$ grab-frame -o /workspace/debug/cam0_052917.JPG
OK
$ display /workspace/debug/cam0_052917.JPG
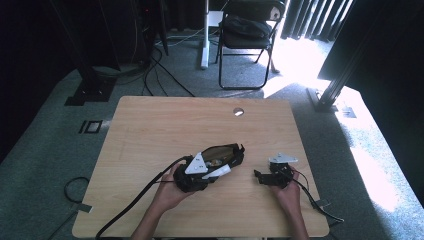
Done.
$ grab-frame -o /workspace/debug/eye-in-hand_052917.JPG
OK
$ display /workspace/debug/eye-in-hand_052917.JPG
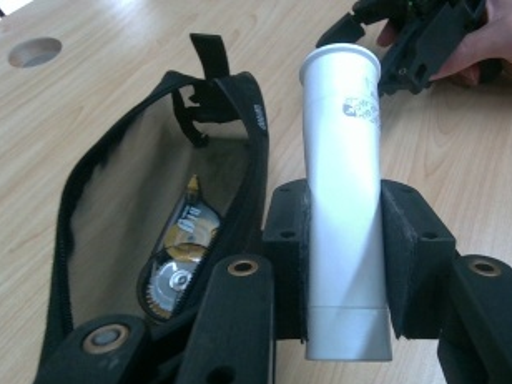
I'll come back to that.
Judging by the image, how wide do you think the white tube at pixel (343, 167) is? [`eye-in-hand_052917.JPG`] 0.019 m
